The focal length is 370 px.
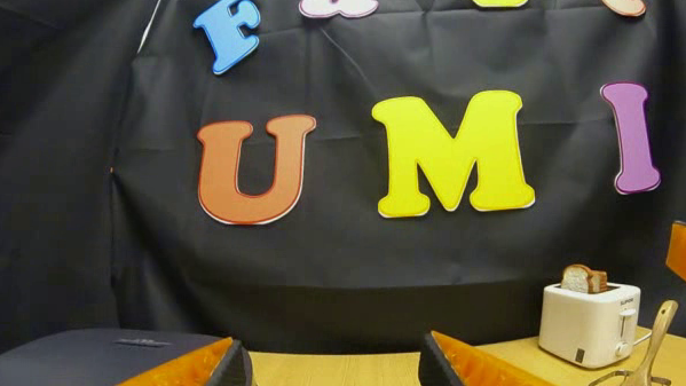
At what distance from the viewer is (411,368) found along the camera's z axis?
0.614 meters

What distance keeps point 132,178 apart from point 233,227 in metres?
0.350

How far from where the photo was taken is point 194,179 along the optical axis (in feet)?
2.843

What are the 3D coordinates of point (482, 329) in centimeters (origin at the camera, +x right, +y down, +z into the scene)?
(30.2, 33.4, 69.7)

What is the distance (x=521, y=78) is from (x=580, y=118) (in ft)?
0.545

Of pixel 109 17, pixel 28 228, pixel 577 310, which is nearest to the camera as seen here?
pixel 577 310

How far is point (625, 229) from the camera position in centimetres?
62.2

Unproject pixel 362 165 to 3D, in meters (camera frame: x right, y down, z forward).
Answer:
(0.042, -0.067, 0.778)

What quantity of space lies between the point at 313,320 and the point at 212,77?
0.766 metres

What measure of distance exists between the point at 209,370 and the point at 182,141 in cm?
89.3

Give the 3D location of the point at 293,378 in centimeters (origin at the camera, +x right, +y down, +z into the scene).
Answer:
(-9.0, 39.1, 59.2)

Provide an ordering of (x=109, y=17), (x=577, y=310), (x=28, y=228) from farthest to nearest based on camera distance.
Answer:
(x=109, y=17) → (x=28, y=228) → (x=577, y=310)

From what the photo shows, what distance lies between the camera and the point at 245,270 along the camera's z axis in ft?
2.532

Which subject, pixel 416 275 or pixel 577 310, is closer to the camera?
pixel 577 310

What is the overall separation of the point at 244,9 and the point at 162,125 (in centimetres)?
45.5

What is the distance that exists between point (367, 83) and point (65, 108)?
796 mm

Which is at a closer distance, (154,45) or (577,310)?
(577,310)

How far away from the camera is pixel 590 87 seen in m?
0.661

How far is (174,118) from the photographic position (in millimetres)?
916

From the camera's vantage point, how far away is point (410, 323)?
0.714m

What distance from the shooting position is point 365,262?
735mm

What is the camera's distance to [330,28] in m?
0.850
